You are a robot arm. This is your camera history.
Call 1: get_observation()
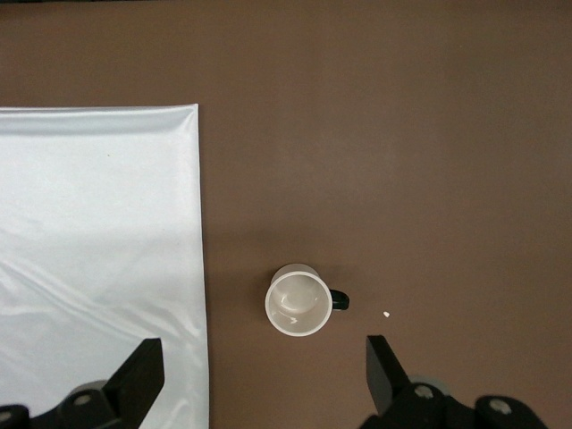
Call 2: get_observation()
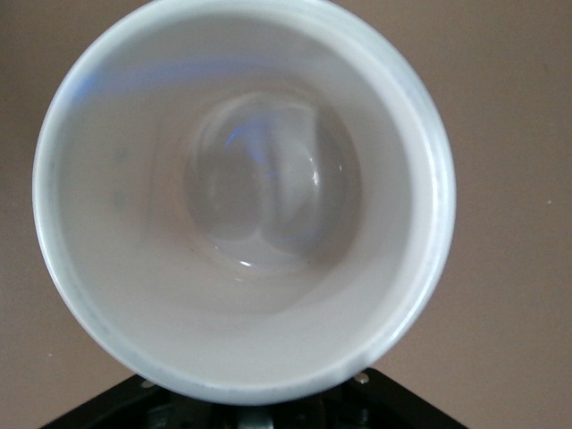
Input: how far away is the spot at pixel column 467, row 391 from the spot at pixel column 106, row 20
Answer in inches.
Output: 9.9 inches
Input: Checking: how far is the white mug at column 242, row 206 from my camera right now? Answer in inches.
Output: 6.2 inches
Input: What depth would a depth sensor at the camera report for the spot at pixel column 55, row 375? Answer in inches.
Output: 6.7 inches
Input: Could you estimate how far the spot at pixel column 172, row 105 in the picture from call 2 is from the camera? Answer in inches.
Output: 4.6 inches
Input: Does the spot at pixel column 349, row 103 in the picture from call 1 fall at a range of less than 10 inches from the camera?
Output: No
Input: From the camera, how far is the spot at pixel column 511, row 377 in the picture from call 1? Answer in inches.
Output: 23.1 inches
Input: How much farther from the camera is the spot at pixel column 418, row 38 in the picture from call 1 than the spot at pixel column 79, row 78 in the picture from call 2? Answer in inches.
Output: 18.8 inches
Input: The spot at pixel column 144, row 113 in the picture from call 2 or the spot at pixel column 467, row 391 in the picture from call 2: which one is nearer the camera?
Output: The spot at pixel column 144, row 113 in the picture from call 2
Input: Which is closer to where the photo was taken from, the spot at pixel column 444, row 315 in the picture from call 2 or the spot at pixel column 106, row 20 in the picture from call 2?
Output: The spot at pixel column 106, row 20 in the picture from call 2
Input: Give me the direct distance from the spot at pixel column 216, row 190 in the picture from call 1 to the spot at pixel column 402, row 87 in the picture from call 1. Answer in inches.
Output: 13.7 inches
